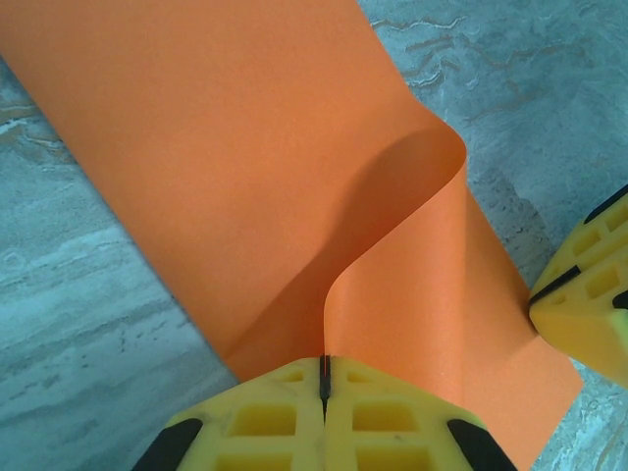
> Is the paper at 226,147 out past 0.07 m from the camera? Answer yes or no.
Yes
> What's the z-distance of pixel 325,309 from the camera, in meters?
Depth: 0.101 m.
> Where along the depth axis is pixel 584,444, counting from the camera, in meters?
Maybe 0.140 m.
